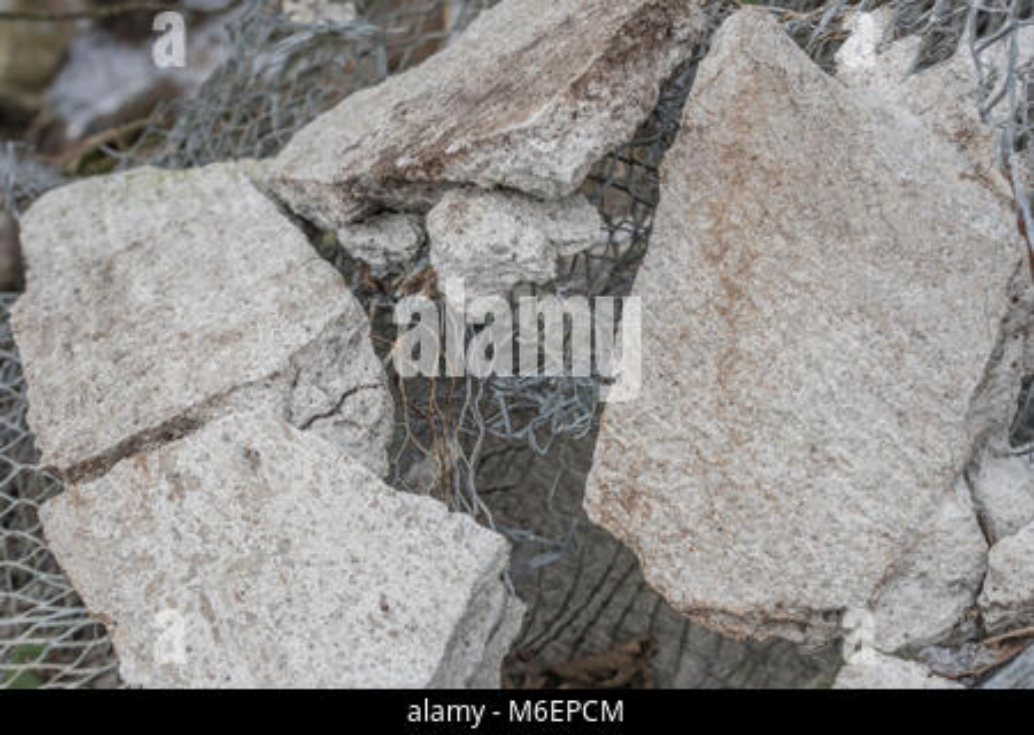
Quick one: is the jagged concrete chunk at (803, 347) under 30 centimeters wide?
Yes.
